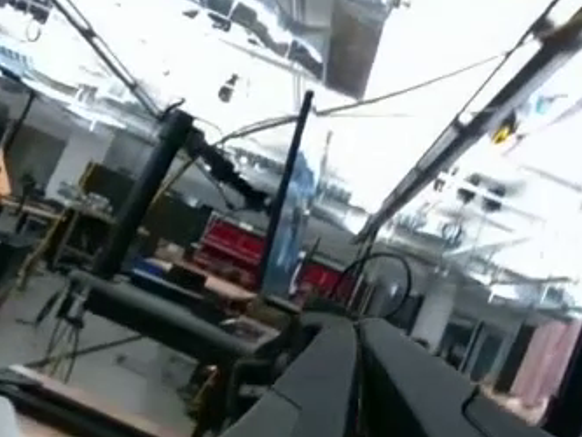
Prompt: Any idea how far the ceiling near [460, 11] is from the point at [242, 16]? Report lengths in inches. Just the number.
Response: 69.1

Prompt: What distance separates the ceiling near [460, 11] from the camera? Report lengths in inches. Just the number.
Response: 145.4

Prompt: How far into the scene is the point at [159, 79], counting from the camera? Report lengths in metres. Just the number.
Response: 5.055

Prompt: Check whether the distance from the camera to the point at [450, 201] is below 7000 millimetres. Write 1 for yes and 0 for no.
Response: 1

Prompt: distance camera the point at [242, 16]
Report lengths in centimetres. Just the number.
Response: 458.7

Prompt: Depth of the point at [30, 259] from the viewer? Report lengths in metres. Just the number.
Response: 4.602

